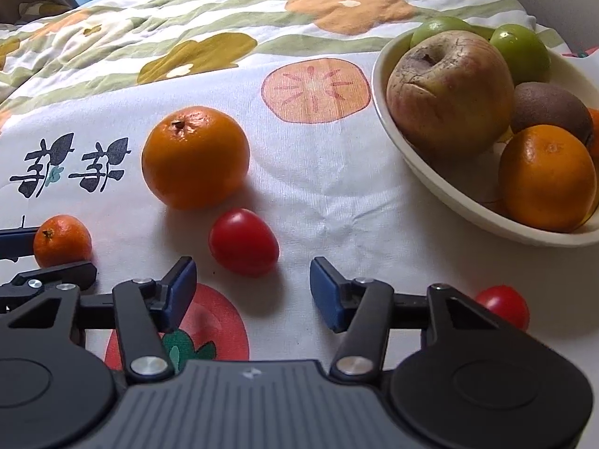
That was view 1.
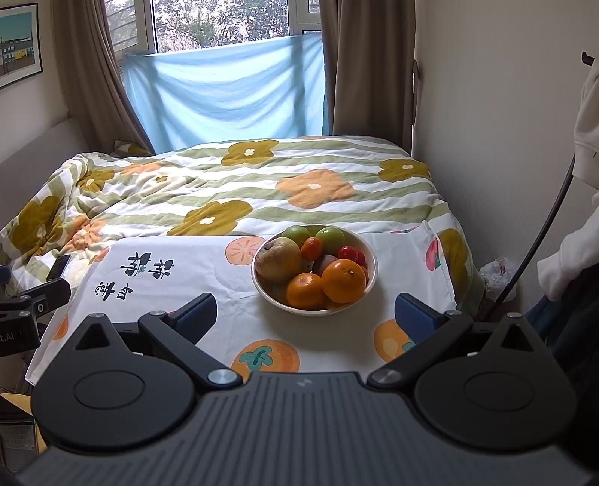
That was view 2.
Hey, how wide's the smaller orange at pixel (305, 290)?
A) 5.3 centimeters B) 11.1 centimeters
A) 5.3 centimeters
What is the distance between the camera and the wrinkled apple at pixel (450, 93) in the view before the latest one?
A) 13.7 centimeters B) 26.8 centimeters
A) 13.7 centimeters
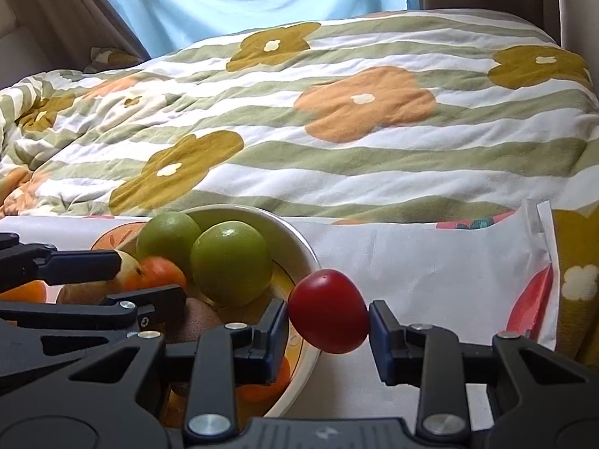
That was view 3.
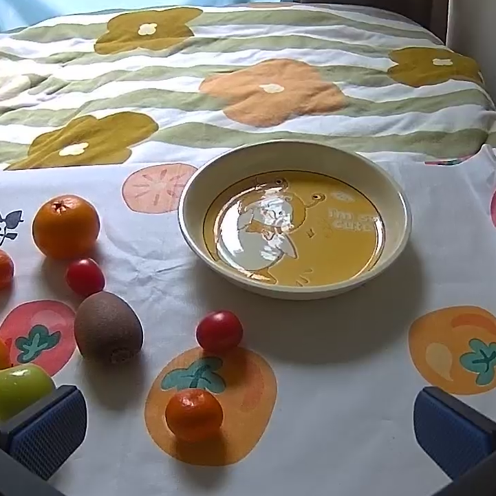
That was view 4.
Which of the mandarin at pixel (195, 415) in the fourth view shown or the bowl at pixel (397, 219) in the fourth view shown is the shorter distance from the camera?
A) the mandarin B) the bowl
A) the mandarin
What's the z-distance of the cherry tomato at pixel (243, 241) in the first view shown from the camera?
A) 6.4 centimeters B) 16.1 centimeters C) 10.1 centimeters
B) 16.1 centimeters
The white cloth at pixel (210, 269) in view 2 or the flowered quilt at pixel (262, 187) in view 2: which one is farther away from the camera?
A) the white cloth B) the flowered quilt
B) the flowered quilt
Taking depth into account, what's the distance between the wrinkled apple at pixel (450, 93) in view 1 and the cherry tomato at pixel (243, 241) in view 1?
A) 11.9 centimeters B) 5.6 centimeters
A) 11.9 centimeters
